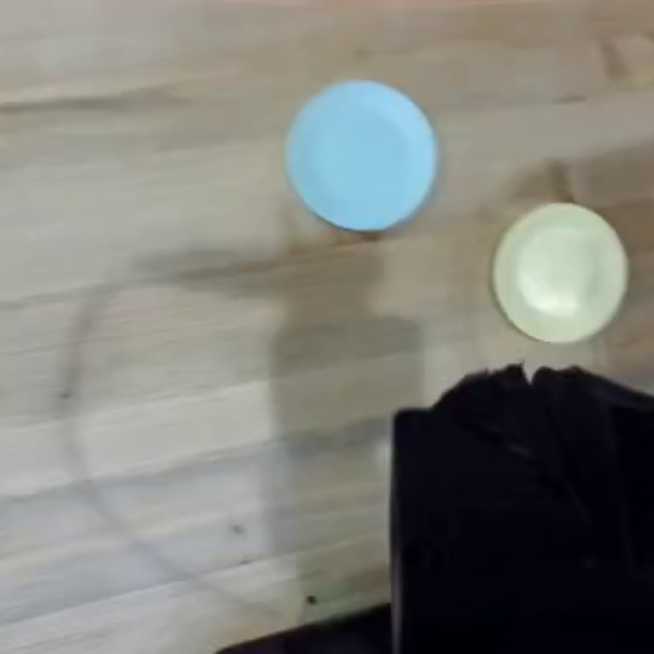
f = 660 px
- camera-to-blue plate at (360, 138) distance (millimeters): 510
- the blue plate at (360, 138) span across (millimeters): 116
